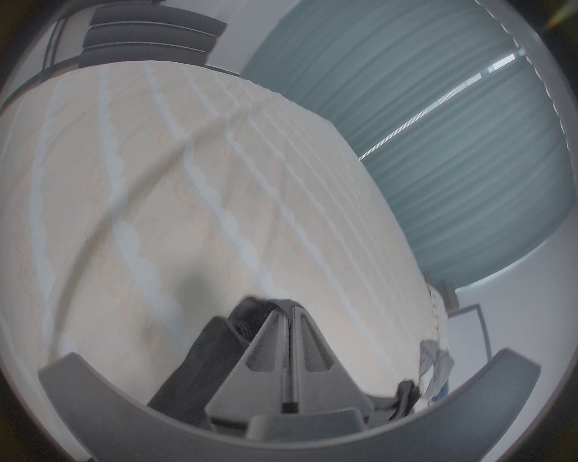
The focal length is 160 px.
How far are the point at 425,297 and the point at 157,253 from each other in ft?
4.13

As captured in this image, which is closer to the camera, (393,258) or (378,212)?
(393,258)

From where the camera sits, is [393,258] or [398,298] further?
[393,258]

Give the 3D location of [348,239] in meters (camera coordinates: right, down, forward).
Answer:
(0.110, 0.017, 0.276)

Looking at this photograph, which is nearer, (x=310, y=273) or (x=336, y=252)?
(x=310, y=273)

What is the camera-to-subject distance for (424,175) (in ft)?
3.12

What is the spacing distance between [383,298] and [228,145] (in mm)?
393

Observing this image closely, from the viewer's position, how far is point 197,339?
8.1cm

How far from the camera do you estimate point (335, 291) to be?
0.19 m

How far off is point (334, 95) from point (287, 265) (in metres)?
1.51

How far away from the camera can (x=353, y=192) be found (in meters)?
0.44

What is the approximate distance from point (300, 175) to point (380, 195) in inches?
31.99

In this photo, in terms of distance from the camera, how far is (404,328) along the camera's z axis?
0.32 meters

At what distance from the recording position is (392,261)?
1.428 feet

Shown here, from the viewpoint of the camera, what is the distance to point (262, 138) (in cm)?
23.5

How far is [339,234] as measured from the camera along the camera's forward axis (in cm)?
26.1

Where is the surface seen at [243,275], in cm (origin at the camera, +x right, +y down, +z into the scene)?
(-3.7, 3.7, 12.4)

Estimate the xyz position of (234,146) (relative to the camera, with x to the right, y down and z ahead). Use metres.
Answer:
(-0.070, -0.109, 0.181)

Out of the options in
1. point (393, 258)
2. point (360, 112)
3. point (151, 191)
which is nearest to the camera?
point (151, 191)

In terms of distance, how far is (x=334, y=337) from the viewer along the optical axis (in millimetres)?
157

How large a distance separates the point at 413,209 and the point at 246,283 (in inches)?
59.17

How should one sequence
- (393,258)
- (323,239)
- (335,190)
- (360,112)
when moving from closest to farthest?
(323,239) → (335,190) → (393,258) → (360,112)

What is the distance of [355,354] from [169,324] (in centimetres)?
21.9
